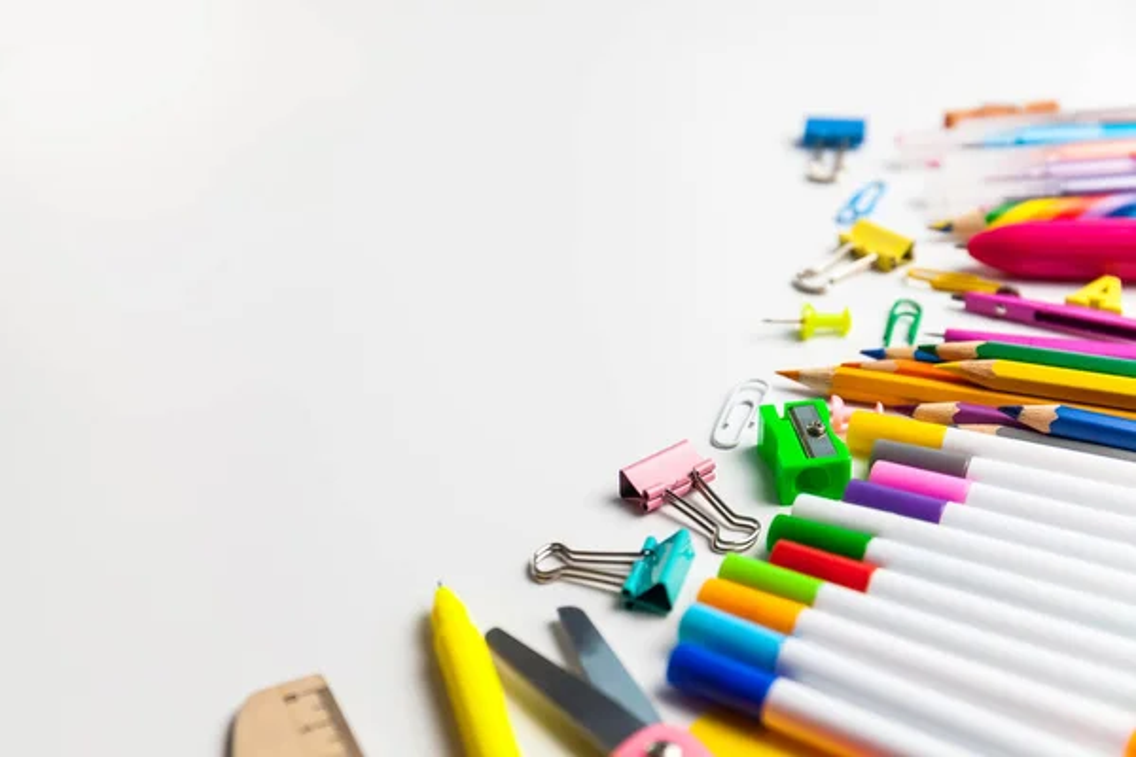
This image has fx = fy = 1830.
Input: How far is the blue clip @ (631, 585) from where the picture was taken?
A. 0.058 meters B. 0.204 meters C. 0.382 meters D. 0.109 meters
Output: C
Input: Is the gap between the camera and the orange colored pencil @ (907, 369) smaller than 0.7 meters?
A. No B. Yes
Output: B
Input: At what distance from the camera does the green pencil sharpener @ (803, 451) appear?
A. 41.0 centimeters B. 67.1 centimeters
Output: A
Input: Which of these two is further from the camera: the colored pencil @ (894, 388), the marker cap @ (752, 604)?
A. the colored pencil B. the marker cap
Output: A
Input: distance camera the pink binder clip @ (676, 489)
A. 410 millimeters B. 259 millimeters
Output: A
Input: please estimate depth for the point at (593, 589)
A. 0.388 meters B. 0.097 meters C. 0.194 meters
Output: A
